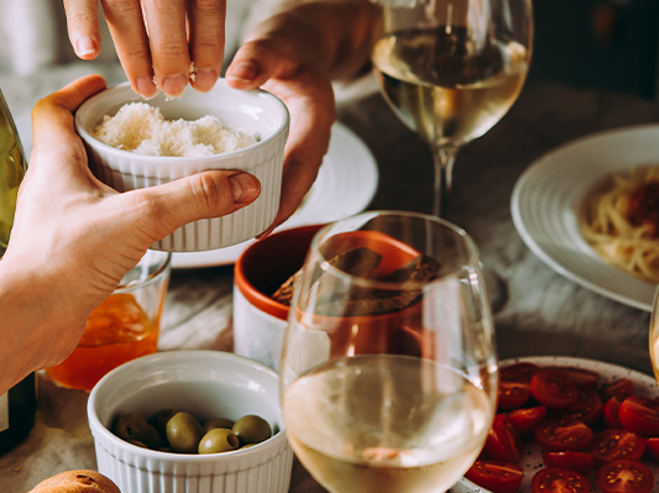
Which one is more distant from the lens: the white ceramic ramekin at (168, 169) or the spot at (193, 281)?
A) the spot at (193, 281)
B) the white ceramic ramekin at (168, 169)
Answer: A
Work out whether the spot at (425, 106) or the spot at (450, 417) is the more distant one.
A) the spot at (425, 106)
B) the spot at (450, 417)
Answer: A
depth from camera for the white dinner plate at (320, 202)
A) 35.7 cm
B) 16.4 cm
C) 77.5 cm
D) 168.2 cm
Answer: C
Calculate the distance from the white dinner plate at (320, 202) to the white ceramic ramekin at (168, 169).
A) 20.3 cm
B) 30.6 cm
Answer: B
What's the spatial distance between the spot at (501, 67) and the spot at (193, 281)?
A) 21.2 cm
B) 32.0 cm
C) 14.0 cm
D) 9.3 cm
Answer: A
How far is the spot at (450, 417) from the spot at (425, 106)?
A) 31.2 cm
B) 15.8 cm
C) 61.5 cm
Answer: A
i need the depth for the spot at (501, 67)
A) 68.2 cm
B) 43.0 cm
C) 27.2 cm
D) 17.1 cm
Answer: A
